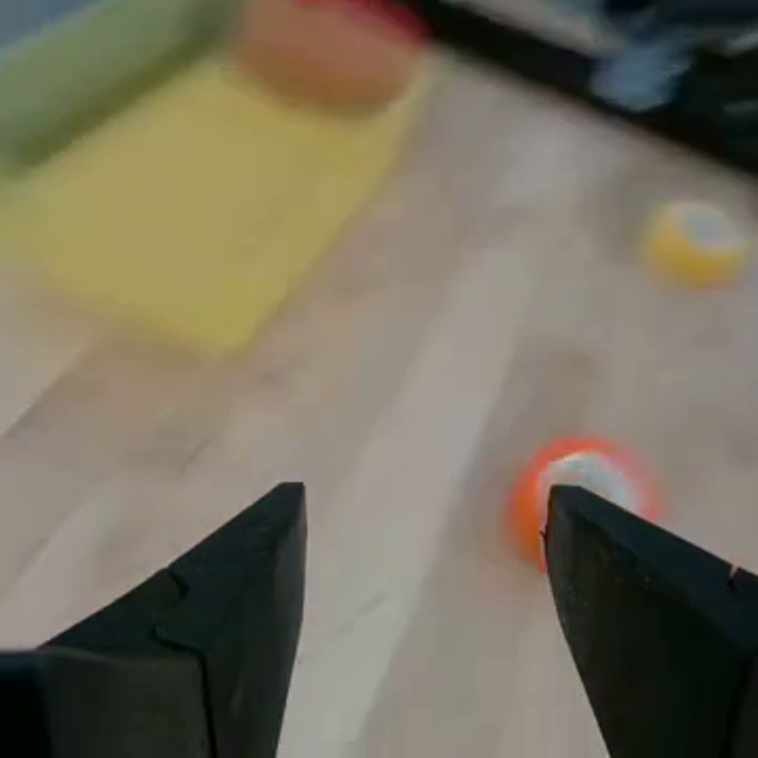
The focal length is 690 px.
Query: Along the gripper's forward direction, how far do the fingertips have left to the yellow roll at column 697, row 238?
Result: around 353 mm
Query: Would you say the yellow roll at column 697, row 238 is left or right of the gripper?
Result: right
